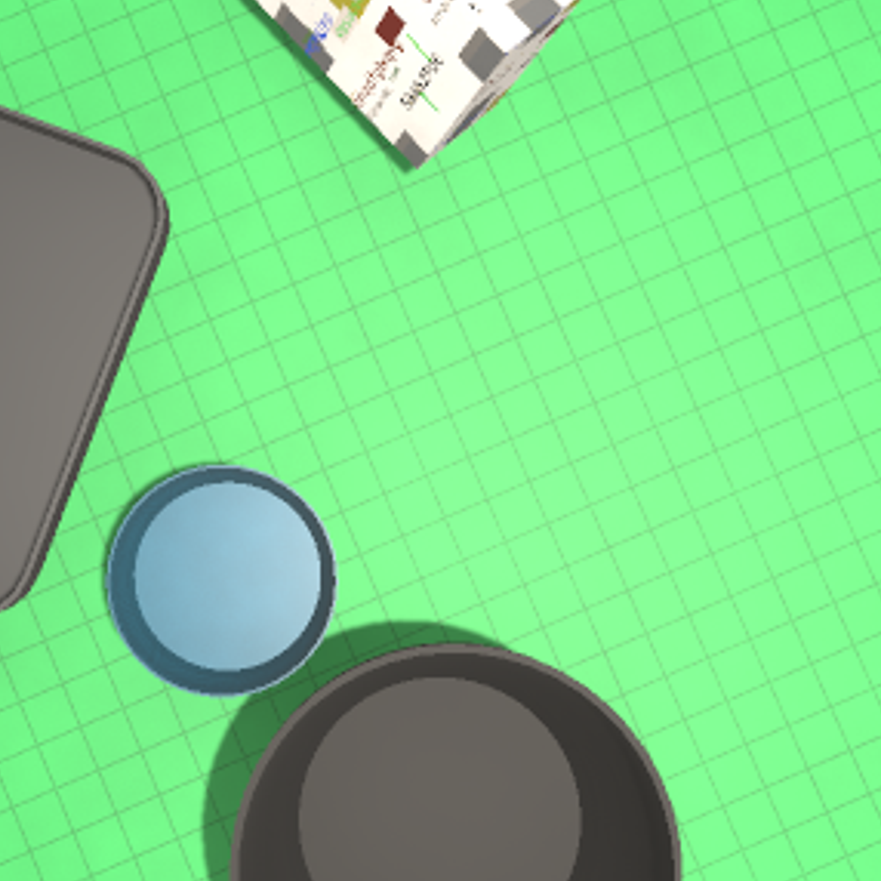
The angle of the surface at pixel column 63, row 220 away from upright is 90°.
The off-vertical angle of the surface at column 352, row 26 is 27°.
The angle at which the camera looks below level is 86°.
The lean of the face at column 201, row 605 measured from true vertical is 90°.
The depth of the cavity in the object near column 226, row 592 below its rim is 0.026 metres.
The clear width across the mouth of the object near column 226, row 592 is 0.080 metres.
